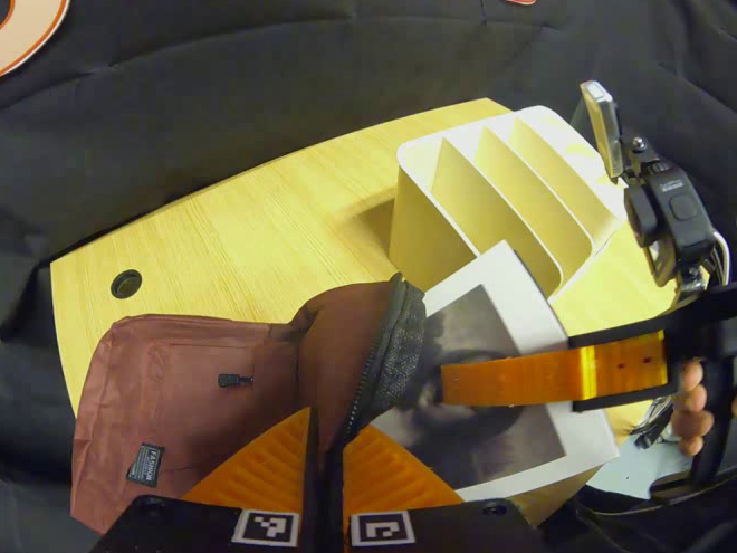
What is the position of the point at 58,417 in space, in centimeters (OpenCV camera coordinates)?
(-48.9, 27.0, 37.1)

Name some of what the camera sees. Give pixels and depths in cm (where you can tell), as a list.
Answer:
- shelf (496,187)
- bag (183,399): 30.1 cm
- wooden table (228,232): 54.8 cm

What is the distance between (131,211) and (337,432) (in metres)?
0.596

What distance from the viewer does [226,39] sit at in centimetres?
33.6

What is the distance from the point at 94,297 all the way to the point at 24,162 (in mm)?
277

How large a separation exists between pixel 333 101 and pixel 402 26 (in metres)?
0.205

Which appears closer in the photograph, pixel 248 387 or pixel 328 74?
pixel 248 387

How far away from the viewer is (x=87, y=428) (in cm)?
25.2

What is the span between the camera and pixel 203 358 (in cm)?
32.9

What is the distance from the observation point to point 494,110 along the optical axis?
853 millimetres

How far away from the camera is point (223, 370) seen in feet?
1.074

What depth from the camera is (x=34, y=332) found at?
39.0 cm

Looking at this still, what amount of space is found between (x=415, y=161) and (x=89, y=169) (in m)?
0.466

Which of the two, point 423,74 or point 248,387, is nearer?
point 248,387

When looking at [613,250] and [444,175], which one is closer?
[444,175]

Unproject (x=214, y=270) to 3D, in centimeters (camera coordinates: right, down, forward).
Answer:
(-23.2, -0.9, 50.5)

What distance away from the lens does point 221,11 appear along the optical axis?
0.291 meters

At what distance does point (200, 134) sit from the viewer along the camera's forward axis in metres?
0.467
